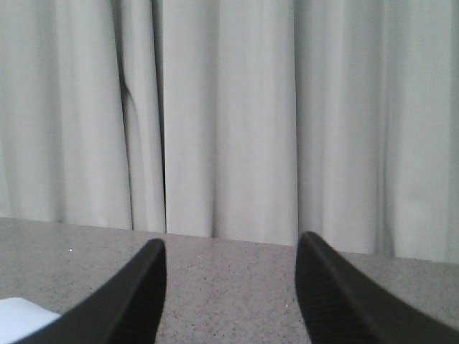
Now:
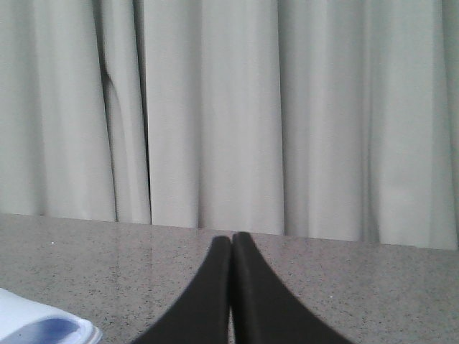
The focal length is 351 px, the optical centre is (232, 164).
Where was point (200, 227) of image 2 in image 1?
[213, 236]
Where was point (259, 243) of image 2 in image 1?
[273, 255]
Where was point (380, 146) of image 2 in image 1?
[395, 159]
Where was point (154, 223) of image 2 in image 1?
[169, 232]
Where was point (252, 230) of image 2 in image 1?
[265, 241]
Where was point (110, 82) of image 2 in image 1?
[128, 94]
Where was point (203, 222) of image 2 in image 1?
[217, 231]
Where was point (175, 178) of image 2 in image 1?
[190, 187]
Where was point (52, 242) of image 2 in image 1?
[71, 249]
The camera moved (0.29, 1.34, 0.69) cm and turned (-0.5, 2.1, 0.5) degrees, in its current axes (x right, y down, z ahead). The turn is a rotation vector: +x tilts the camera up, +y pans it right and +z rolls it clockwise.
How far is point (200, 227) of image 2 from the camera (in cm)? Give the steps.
In image 1: (213, 236)
Lens distortion: small
With the camera's turn undone = (213, 236) rotated by (0.5, -2.1, -0.5) degrees = (201, 233)
Shift in y = 233 - 227 = 6 px, too small to triangulate
Depth by eye: about 70.2 cm
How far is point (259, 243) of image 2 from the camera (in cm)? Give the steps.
In image 1: (273, 255)
Lens distortion: small
With the camera's turn undone = (273, 255) rotated by (0.5, -2.1, -0.5) degrees = (261, 251)
Shift in y = 251 - 243 = 8 px, too small to triangulate
Depth by eye: about 61.3 cm
